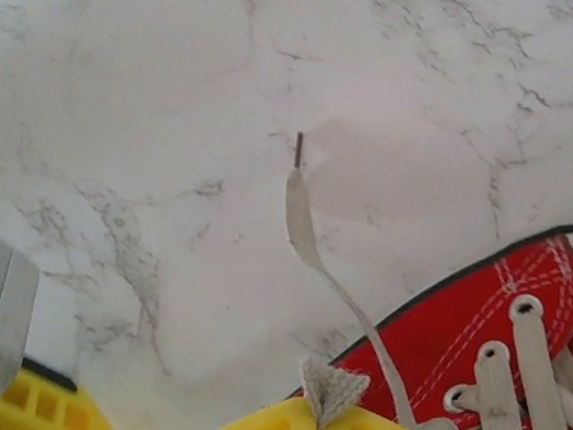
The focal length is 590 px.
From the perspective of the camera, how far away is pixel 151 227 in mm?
261

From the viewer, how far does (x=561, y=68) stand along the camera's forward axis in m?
0.228

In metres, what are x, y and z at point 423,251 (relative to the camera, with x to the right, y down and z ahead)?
(0.052, 0.014, 0.221)

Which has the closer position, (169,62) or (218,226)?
(218,226)

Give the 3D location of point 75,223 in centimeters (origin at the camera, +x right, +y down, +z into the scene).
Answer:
(-9.6, 0.4, 27.4)

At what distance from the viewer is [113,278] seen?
259mm

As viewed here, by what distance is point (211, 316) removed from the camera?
23.9 centimetres

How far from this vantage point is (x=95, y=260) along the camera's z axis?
264 millimetres

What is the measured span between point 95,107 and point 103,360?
123 millimetres

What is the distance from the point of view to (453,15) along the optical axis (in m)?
0.250

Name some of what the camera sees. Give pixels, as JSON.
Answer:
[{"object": "lace", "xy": [304, 218]}]

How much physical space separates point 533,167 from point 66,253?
20.1 centimetres

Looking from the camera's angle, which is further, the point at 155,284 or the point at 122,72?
the point at 122,72

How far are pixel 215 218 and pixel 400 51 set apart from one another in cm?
10.7

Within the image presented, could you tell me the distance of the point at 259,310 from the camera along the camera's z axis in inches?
9.21

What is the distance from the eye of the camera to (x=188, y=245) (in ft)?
0.829

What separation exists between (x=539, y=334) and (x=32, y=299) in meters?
0.136

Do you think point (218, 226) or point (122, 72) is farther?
point (122, 72)
